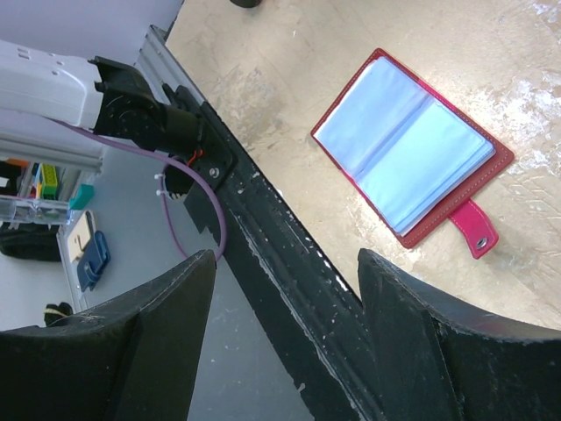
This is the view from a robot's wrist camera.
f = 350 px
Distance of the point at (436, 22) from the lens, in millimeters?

285 mm

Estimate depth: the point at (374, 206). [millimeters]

301 mm

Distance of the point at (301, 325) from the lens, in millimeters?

344 mm

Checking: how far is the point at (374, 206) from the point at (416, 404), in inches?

9.0 in

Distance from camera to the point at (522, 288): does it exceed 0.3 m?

no

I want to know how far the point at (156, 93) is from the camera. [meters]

0.593 m

